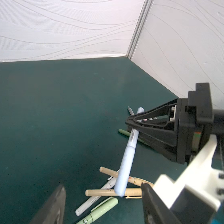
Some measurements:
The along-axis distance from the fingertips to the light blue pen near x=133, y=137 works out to 10.1 cm.
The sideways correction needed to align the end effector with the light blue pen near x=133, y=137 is 4.7 cm to the right.
